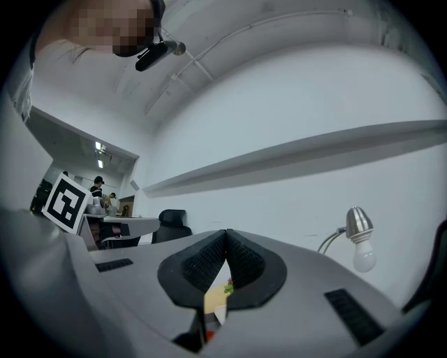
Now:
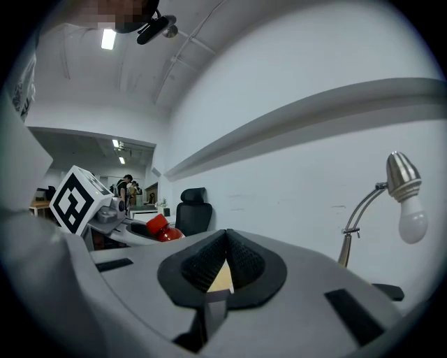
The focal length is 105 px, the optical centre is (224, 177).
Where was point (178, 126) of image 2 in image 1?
[165, 143]
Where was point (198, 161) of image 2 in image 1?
[180, 182]
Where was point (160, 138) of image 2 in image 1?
[144, 150]
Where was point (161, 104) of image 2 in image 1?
[152, 116]
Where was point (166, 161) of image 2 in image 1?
[147, 175]
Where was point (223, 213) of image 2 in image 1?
hidden
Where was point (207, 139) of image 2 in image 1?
[193, 164]
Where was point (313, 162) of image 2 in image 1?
[289, 197]
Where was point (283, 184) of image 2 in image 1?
[261, 214]
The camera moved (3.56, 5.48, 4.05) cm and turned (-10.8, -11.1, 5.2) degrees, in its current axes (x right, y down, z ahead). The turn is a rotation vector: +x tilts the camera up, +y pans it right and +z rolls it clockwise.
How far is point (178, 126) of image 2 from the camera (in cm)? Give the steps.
Match in image 1: (165, 143)
Lens distortion: too large to triangulate
Depth by eye ≈ 156.5 cm
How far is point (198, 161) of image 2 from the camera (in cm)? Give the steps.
Match in image 1: (180, 182)
Lens distortion: small
Without the rotation = (180, 182) rotated by (10.8, 11.1, -5.2) degrees = (202, 165)
Parallax in x = 202 − 198 = 4 px, too small to triangulate
Depth by eye ≈ 129.4 cm
